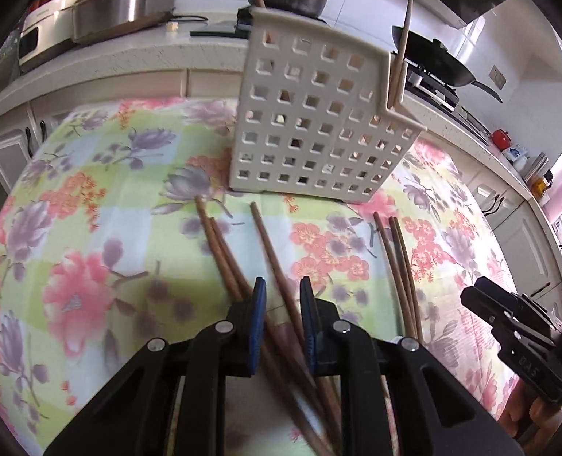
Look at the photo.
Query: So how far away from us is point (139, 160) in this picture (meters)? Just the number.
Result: 0.191
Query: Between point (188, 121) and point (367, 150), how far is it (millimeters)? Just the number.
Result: 215
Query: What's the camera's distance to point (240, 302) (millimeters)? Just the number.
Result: 100
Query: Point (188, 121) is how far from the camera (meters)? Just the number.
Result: 0.245
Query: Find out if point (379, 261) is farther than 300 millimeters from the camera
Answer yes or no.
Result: no
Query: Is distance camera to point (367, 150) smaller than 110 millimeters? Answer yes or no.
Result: no
